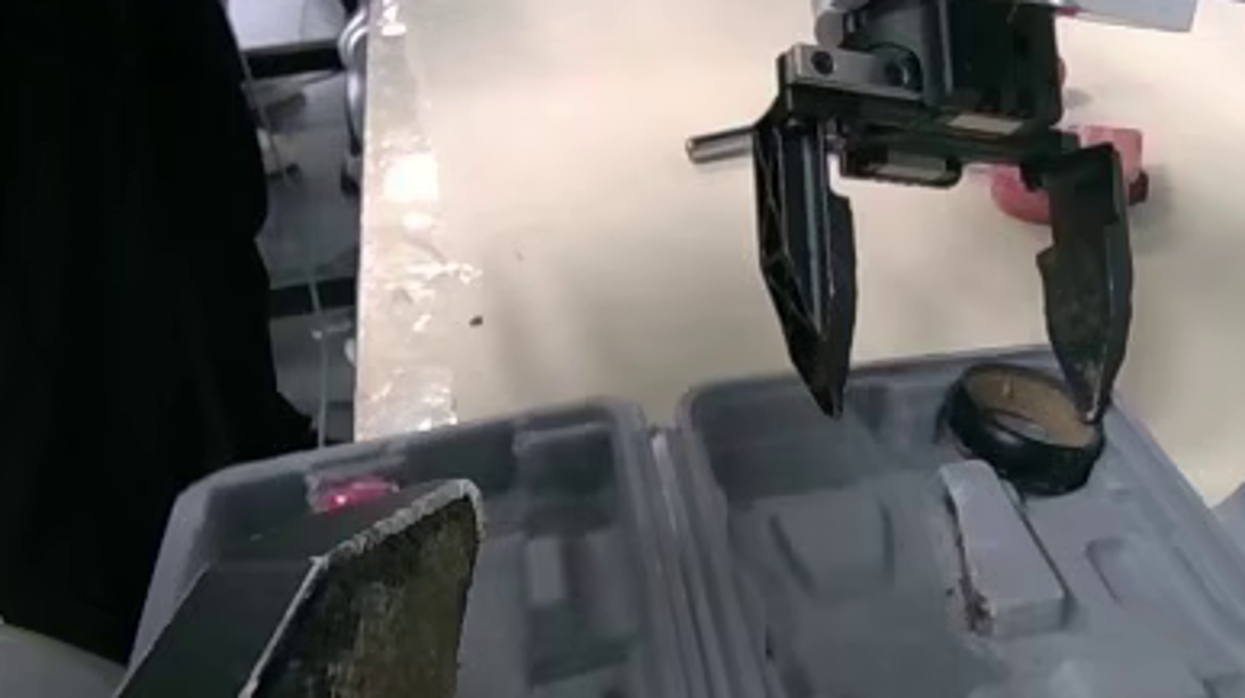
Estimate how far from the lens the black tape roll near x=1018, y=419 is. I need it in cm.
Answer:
32.4 cm
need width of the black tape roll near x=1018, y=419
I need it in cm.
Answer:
4.3 cm
